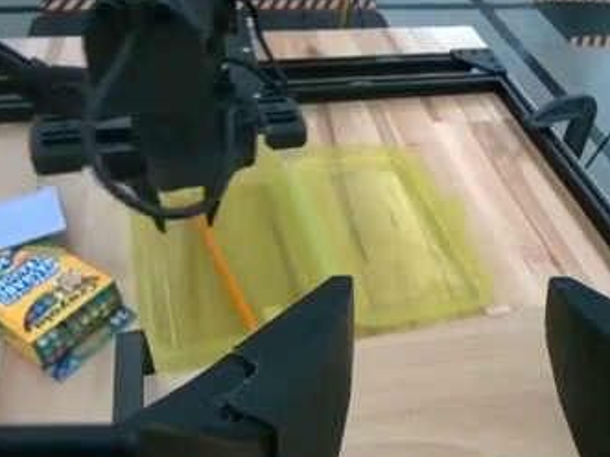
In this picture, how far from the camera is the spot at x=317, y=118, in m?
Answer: Approx. 0.697 meters
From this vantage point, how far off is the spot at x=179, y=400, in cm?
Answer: Approx. 6.6 centimeters
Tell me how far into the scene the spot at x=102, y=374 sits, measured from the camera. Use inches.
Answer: Approx. 18.1 inches
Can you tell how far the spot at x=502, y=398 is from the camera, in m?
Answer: Approx. 0.284 meters
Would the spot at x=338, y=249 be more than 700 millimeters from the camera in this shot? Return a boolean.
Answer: False
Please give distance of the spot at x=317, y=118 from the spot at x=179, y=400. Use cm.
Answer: Approx. 64.8 centimeters
